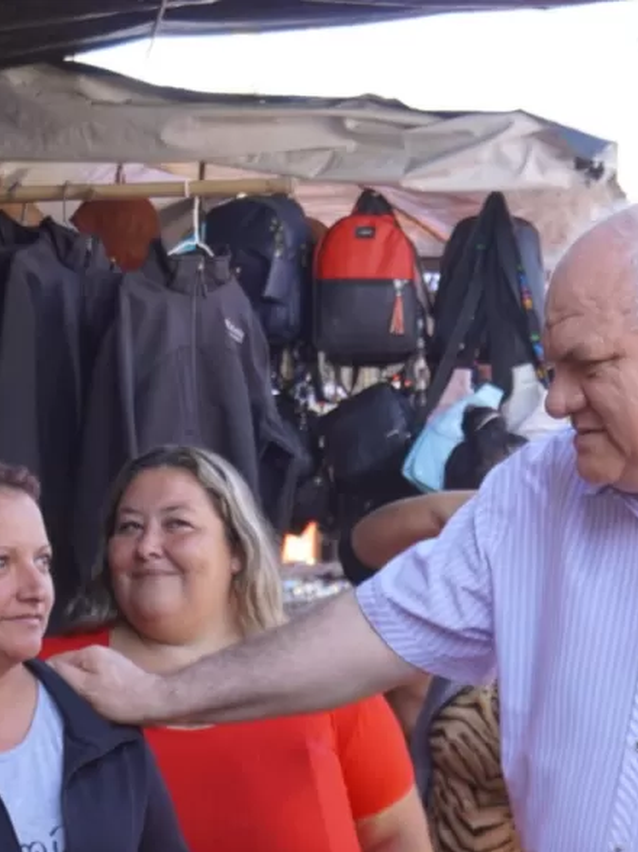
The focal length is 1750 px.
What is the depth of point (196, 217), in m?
5.277
